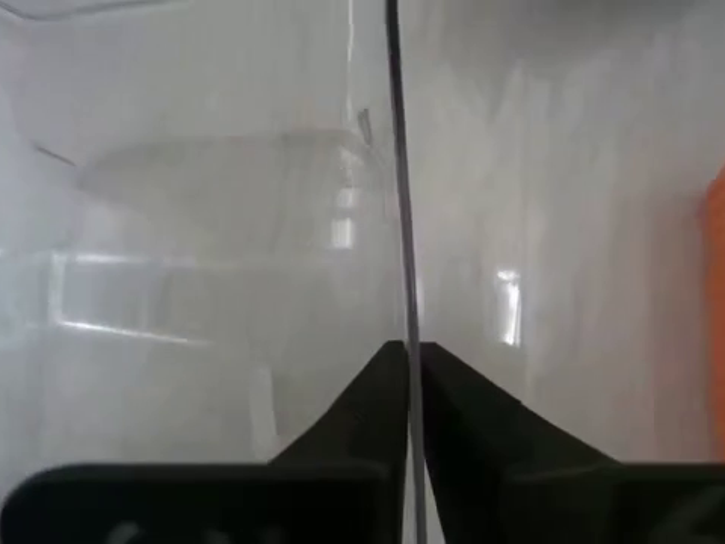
(1) How far into the scene is the point at (491, 201), counting from the camera in inches? Just the number.
Solution: 7.7
(2) Taking depth into account, what's the distance between the point at (438, 254) and the point at (491, 201) in inches? Just the number.
Solution: 1.2
(3) Please report the distance between the lens and the point at (192, 166). Measure in inches. Just the number.
Solution: 8.5
(4) What's the range from the camera to the point at (589, 129) in inches? Just the number.
Solution: 7.7
